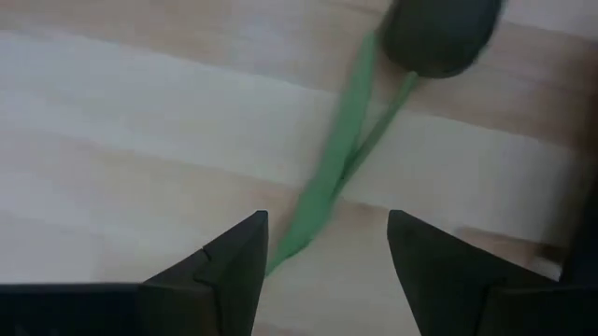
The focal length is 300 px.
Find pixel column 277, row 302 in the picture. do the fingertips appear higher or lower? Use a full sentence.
In the picture, the fingertips appear higher than pixel column 277, row 302.
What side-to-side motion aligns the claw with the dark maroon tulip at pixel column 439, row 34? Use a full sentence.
The sideways correction needed to align the end effector with the dark maroon tulip at pixel column 439, row 34 is 39 millimetres to the right.
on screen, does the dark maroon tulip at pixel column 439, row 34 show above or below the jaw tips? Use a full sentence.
The dark maroon tulip at pixel column 439, row 34 appears above the jaw tips in the image.
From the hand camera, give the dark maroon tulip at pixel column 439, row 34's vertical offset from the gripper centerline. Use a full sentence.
The vertical component of the dark maroon tulip at pixel column 439, row 34's offset from the gripper axis, in the wrist image, is 63 millimetres up.
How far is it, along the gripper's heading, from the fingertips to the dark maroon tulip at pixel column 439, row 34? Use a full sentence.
The along-axis distance from the fingertips to the dark maroon tulip at pixel column 439, row 34 works out to 21 millimetres.
